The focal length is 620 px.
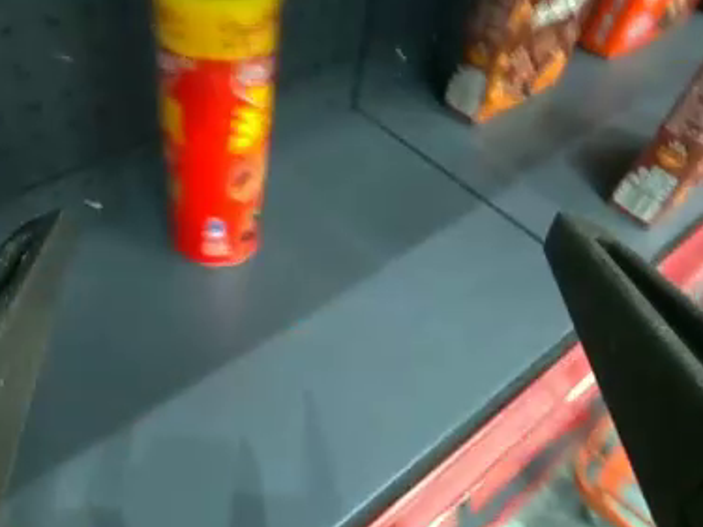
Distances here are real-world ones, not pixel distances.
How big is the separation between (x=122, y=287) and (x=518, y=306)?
27.9 cm

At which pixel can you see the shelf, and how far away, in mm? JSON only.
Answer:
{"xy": [390, 327], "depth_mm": 432}

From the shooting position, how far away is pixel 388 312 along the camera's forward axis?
1.442 ft

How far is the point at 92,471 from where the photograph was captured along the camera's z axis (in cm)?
32.4

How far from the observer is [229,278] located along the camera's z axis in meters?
0.432

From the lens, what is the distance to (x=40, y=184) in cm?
40.2

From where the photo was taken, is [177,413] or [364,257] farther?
[364,257]

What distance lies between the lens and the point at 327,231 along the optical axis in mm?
481

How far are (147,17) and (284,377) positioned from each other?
24.5cm

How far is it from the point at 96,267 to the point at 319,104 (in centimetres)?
26.1

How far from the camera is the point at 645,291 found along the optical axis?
0.354ft

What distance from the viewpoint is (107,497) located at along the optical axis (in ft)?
1.038

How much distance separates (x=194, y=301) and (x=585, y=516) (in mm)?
1201

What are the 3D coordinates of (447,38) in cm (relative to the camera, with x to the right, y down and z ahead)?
(9.3, -22.5, 64.4)

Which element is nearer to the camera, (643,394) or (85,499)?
(643,394)

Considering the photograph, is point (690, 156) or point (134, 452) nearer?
point (134, 452)

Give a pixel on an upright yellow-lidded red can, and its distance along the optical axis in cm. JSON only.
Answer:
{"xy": [216, 109], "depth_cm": 34.5}

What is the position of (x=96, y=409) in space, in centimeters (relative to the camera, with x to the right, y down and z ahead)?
(-14.8, 8.5, 34.7)

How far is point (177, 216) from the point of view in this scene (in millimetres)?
414
